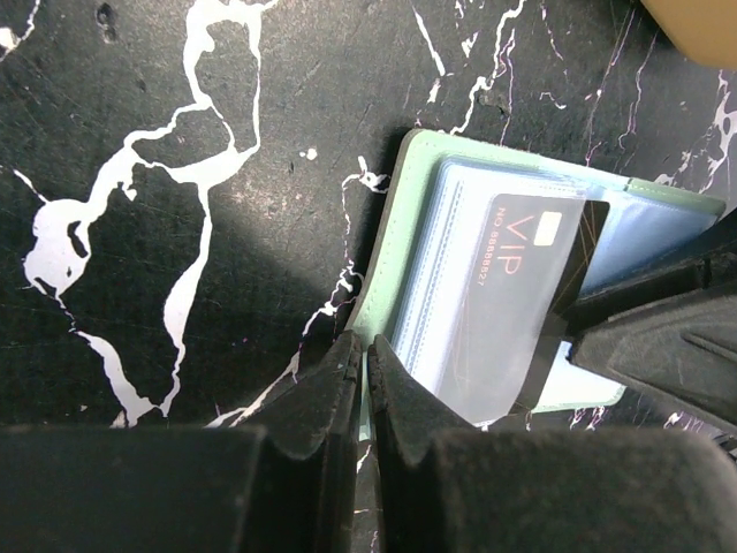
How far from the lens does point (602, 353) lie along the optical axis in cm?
16.3

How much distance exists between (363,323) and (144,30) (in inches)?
3.54

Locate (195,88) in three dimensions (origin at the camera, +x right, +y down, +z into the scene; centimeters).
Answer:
(-3.5, -3.8, 10.1)

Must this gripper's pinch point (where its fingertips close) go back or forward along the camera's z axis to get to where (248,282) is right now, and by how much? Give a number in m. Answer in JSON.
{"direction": "back", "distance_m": 0.023}

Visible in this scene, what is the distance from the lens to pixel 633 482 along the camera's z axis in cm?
3.1

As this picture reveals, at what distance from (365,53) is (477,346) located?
0.313 ft

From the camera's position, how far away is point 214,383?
13.3cm

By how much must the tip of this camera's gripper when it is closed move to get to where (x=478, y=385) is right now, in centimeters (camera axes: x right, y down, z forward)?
(4.0, 1.9, 2.3)

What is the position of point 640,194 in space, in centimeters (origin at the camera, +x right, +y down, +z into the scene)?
(9.8, -2.9, 17.7)

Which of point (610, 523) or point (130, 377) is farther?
point (130, 377)

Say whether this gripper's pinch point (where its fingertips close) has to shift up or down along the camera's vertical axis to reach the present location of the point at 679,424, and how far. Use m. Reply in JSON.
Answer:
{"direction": "down", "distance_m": 0.089}

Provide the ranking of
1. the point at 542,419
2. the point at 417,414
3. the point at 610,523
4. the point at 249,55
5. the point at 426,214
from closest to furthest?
the point at 610,523, the point at 417,414, the point at 249,55, the point at 426,214, the point at 542,419

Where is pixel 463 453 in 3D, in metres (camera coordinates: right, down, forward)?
(0.006, 0.012, 0.034)

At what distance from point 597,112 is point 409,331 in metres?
0.100

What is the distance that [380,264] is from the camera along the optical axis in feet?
0.457

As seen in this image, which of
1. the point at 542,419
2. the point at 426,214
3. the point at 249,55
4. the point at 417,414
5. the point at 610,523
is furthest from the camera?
the point at 542,419

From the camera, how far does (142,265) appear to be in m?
0.110

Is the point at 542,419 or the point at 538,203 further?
the point at 542,419

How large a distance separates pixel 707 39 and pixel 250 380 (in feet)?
0.548

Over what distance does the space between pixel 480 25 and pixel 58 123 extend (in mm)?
102

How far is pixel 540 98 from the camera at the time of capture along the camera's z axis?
0.499 ft

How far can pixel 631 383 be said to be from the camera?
16.3 centimetres

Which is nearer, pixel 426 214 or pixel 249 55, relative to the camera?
pixel 249 55

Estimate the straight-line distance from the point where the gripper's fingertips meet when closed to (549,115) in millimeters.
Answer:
92

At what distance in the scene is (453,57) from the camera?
13.0cm

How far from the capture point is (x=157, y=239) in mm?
110

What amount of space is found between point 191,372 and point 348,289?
0.048 meters
